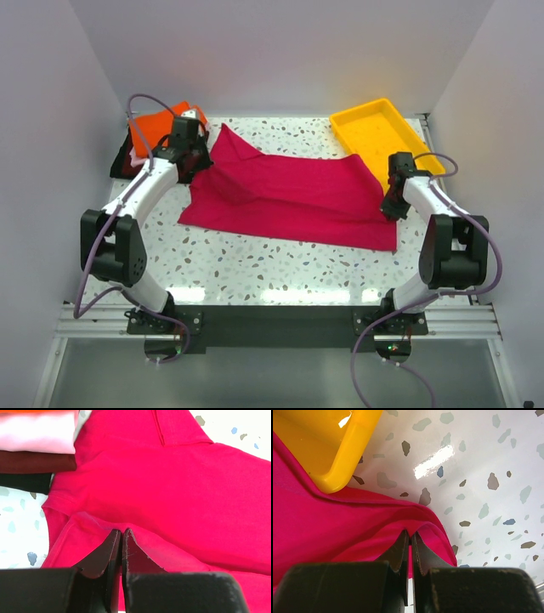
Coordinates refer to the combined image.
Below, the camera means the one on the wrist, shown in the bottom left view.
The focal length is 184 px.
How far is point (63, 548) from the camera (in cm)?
26.1
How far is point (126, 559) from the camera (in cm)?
8.4
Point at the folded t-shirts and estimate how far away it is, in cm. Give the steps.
Position in the image: (26, 432)
Edge pixels: (28, 413), (28, 451)
Size in pixels = 451 - 413 = 38 px
Physical size ≈ 3.8 cm
Distance from the camera = focal length × physical size / size in pixels = 184 × 3.8 / 38 = 18.4 cm
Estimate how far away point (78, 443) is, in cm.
25.9
